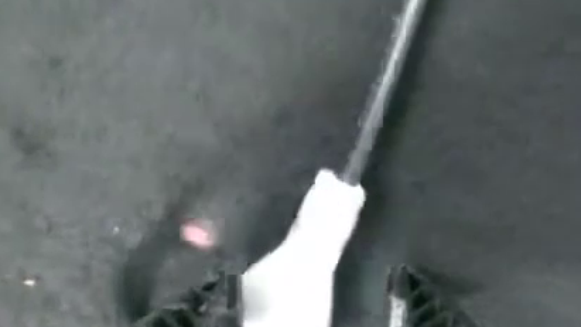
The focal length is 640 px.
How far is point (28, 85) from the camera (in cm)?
11.4
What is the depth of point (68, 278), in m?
0.129
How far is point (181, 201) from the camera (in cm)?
12.0
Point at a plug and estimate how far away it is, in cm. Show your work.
Location: (286, 303)
Edge pixels: (242, 298), (331, 321)
Span in pixels = √((331 - 242)² + (321 - 298)²) = 92 px
Real span ≈ 1.7 cm
Distance from the camera = focal length · real span / span in pixels = 640 · 1.7 / 92 = 11.8 cm
